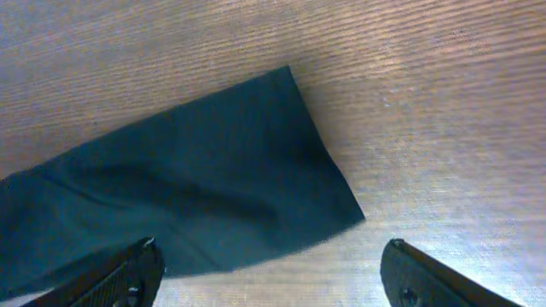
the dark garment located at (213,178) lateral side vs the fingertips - left
